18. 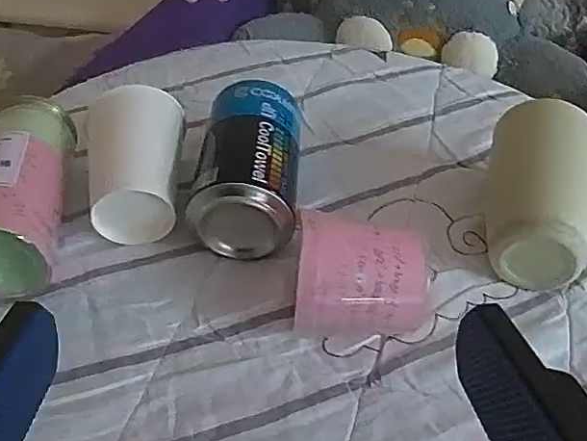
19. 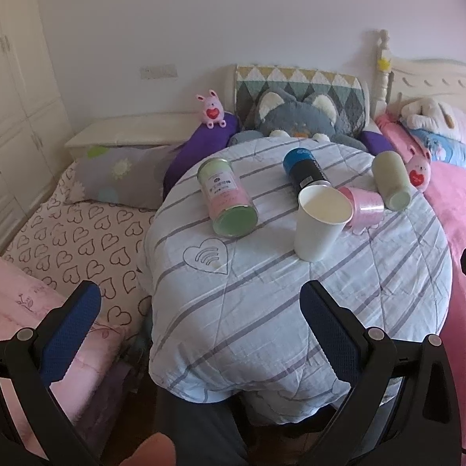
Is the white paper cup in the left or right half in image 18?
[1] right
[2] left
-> [2]
